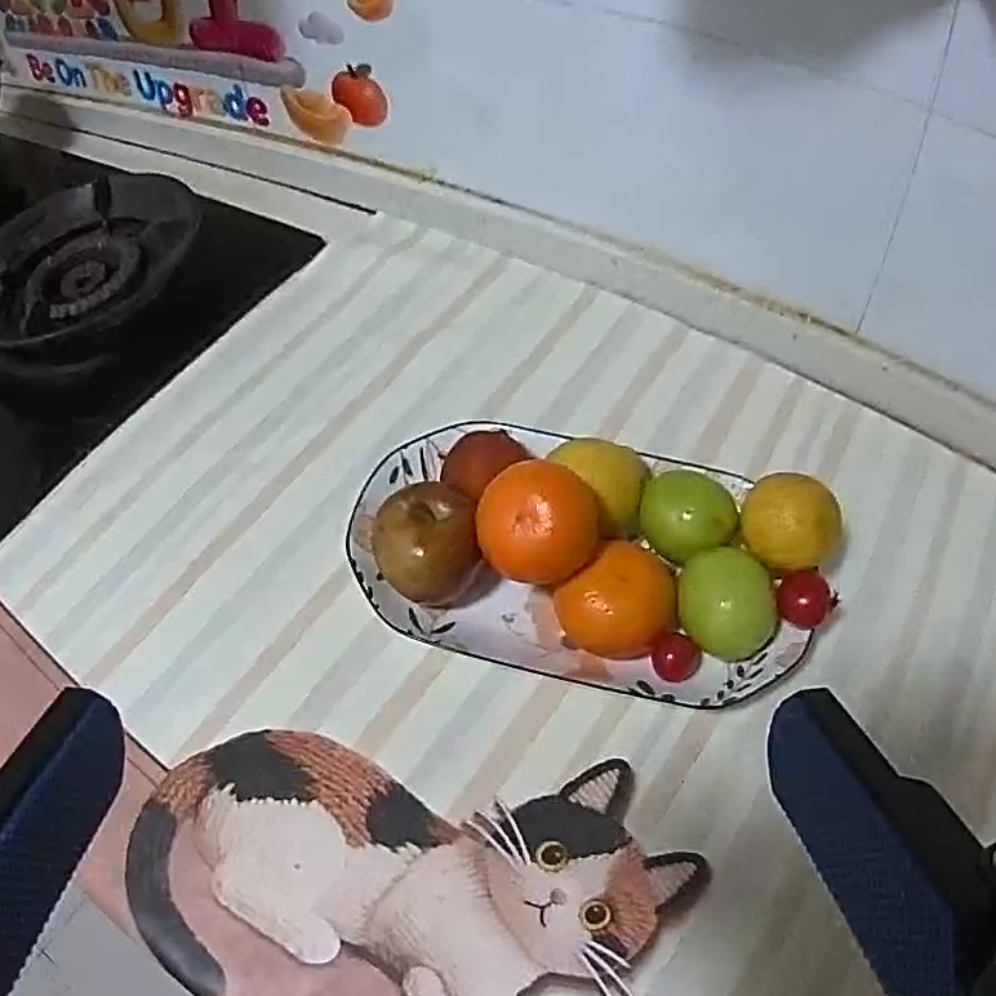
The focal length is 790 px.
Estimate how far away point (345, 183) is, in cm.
70.8
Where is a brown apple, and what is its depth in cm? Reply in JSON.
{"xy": [427, 538], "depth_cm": 41.5}
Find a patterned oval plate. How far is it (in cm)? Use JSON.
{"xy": [696, 699], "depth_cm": 38.6}
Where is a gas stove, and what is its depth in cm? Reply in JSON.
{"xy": [50, 323], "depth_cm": 60.9}
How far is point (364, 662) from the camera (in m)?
0.441
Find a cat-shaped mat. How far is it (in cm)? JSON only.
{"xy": [412, 865], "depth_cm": 36.8}
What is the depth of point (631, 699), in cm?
41.4
